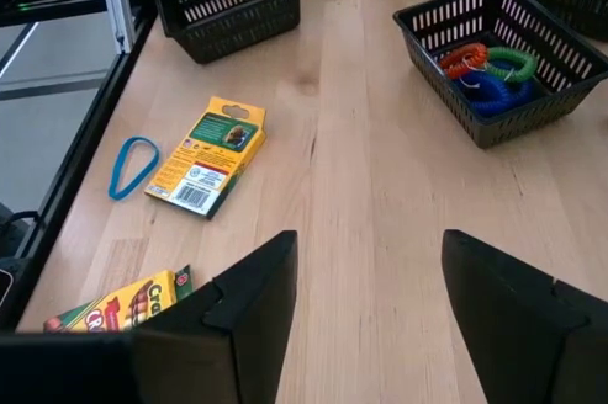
Operator: How far is the yellow crayon box at x=195, y=180 from the end of the gripper fingers? Tell me briefly.
Robot: That's about 274 mm.
